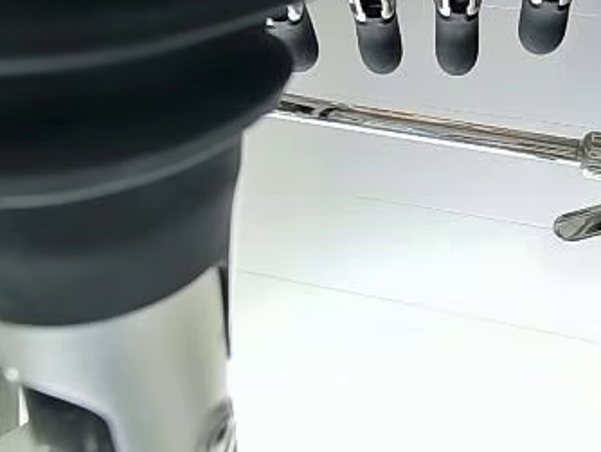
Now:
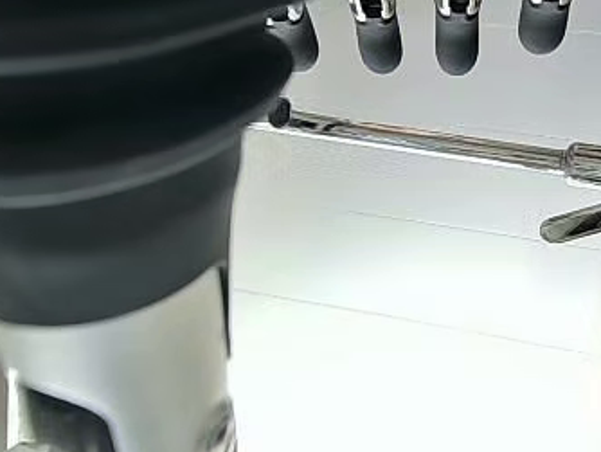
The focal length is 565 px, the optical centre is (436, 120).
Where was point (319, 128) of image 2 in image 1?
[316, 113]
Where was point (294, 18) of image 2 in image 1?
on the gripper
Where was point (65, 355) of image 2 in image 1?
on the gripper
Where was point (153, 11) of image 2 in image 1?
on the gripper
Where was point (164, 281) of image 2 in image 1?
on the gripper
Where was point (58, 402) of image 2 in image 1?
on the gripper
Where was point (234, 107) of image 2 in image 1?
on the gripper
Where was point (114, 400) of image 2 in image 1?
on the gripper
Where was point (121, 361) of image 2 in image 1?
on the gripper
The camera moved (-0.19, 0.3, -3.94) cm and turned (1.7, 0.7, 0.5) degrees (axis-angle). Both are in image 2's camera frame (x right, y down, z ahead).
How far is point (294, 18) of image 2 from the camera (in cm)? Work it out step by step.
Match in image 1: it moves with the camera, so can't triangulate
Estimated depth ≈ 20.0 cm
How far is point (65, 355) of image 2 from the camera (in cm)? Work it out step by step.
Match in image 1: it moves with the camera, so can't triangulate
Estimated depth ≈ 6.5 cm
